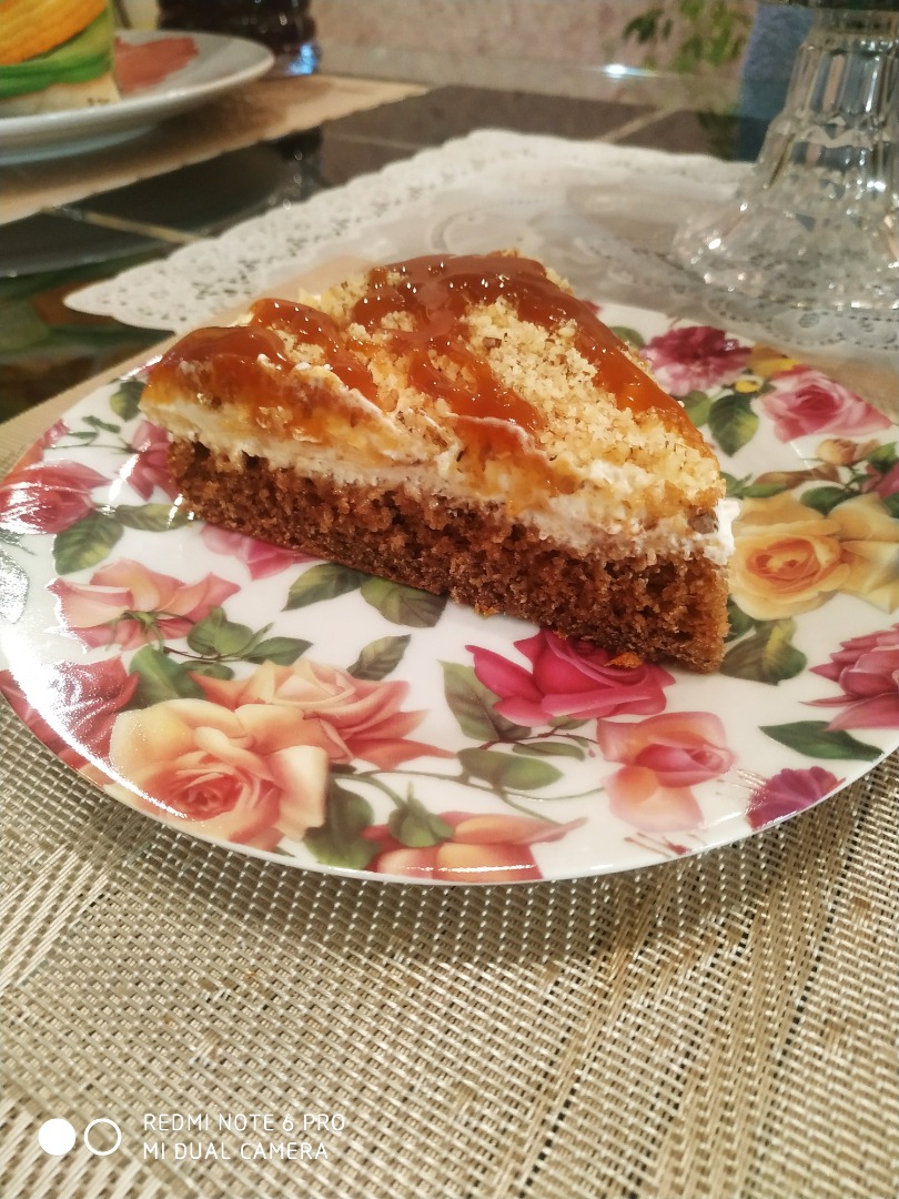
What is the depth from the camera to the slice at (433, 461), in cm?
17.3
